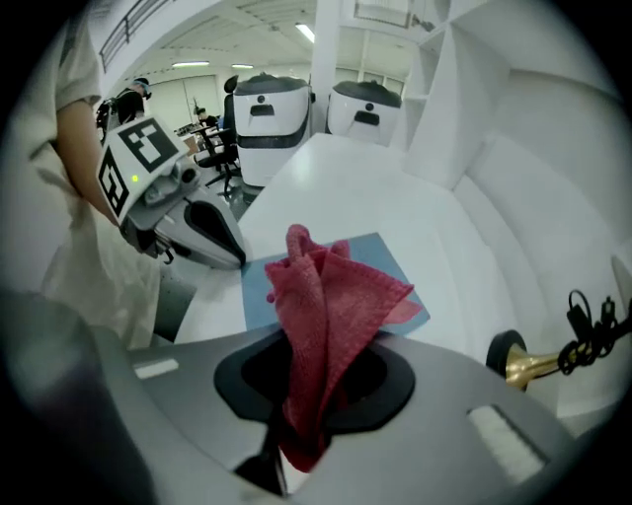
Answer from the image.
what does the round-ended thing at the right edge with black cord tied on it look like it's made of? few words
brass-coloured metal, black end
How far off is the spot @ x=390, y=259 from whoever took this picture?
0.208 m
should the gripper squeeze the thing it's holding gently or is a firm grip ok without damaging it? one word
Firm
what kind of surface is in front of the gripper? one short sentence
It's a smooth white tabletop with a blue-grey mat on it.
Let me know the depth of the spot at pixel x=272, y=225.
0.236 m
